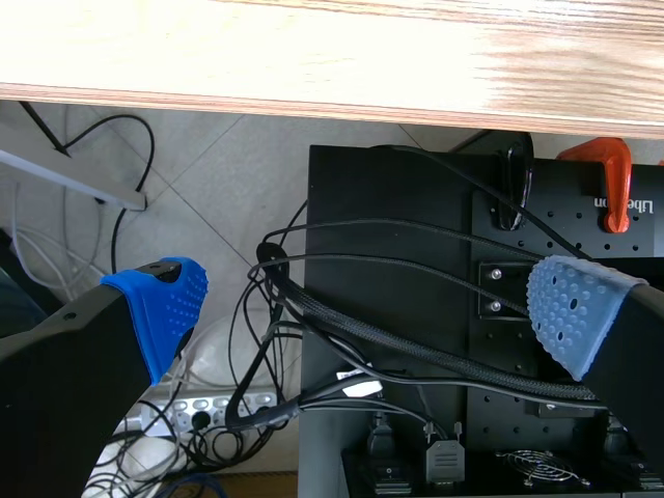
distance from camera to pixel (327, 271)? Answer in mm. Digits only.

382

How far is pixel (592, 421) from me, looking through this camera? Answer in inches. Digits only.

15.2

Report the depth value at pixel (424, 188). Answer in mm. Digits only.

389

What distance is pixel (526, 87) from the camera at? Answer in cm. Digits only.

16.6

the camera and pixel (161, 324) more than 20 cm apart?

Nope.

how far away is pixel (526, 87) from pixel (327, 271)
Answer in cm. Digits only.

24.7

